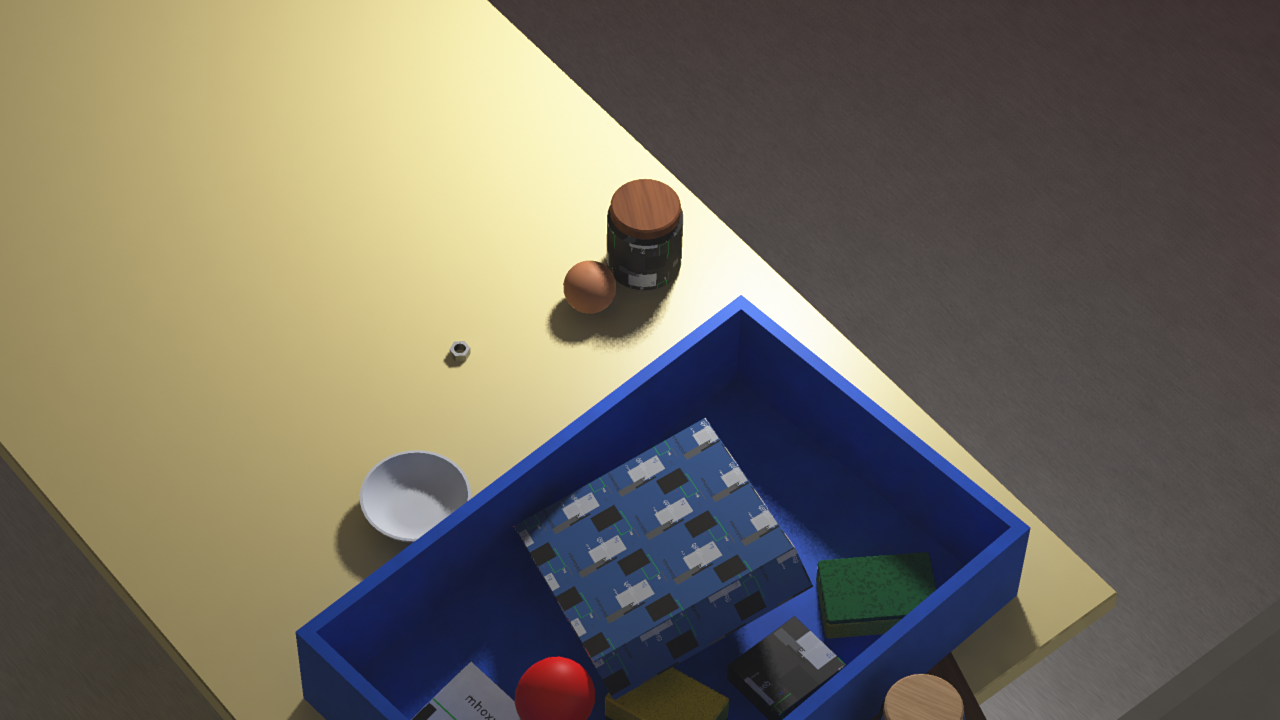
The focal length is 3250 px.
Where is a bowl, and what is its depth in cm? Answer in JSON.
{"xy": [412, 493], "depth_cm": 333.4}
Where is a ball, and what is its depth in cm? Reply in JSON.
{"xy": [589, 287], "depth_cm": 344.3}
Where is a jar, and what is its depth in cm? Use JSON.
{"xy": [644, 234], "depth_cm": 343.0}
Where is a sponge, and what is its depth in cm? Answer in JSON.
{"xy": [871, 592], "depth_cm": 323.2}
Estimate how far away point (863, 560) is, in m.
3.255
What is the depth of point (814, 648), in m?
3.196
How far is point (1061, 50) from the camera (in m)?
4.859
